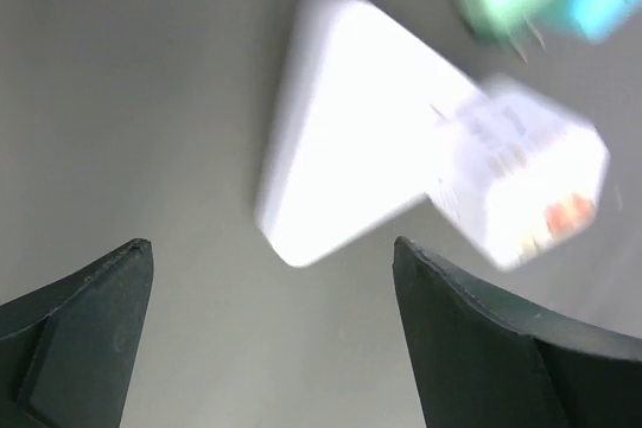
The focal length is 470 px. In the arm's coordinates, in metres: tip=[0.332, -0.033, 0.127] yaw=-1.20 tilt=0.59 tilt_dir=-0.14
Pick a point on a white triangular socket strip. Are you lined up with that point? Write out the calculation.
White triangular socket strip: at (519, 165)
Where the gripper would land: (207, 155)
Gap right in the image: about 0.113 m
Gap up in the image: about 0.012 m (measured parallel to the ground, though from here the point appears below the landing spot)
Image right, in the arm's axes = (cos(yaw), sin(yaw)) = (cos(-1.20), sin(-1.20)) = (0.362, -0.932)
Image up, in the arm's axes = (-sin(yaw), cos(yaw)) = (0.932, 0.362)
Move = gap right * image right + gap up * image up = 0.113 * (0.362, -0.932) + 0.012 * (0.932, 0.362) = (0.052, -0.101) m
New position = tip + move = (0.332, -0.033) + (0.052, -0.101) = (0.384, -0.134) m
Distance to move = sqrt(0.052^2 + (-0.101)^2) = 0.114 m
Lined up (within 0.02 m)? 0.114 >= 0.02, so no
